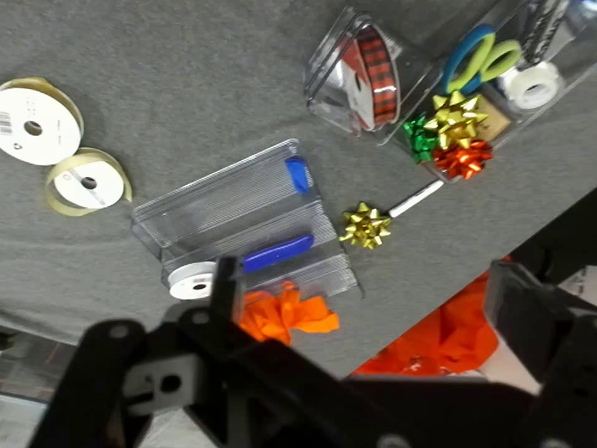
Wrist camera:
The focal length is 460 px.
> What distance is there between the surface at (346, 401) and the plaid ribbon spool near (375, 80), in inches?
From the surface at (346, 401) to the plaid ribbon spool near (375, 80) it is 15.1 in.
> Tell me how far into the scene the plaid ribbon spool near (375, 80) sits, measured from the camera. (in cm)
From the viewpoint of this photo, the plaid ribbon spool near (375, 80) is 42.1 cm away.
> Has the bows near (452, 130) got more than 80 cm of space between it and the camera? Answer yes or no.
no
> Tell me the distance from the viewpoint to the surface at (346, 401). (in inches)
From where the picture was taken, the surface at (346, 401) is about 3.1 in away.
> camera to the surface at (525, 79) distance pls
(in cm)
The range from the camera to the surface at (525, 79) is 51.6 cm.
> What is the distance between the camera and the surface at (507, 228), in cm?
From where the picture was taken, the surface at (507, 228) is about 76.0 cm away.
